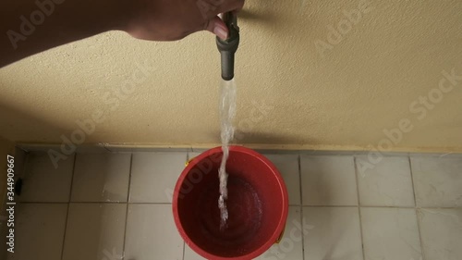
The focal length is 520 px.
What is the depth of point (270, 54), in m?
0.798
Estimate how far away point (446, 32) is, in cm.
75.6
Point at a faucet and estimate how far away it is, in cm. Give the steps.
Pixel: (228, 45)
Endpoints: (226, 80), (231, 12)
Size in pixels = √((231 - 226)² + (80 - 12)²) = 68 px
Actual size ≈ 9.0 cm
Distance from the camera = focal length · actual size / size in pixels = 520 · 9.0 / 68 = 68.8 cm
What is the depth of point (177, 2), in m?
0.637
